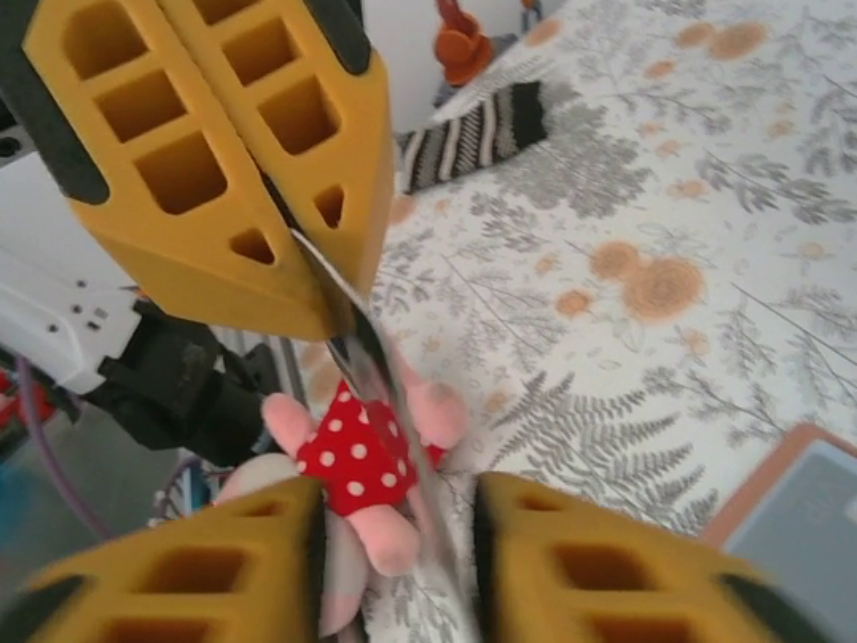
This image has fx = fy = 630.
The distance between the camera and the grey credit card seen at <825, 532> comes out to 25 cm.
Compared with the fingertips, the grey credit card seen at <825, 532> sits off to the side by 17 cm to the right.
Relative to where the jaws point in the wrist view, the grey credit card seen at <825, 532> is 13 cm down.
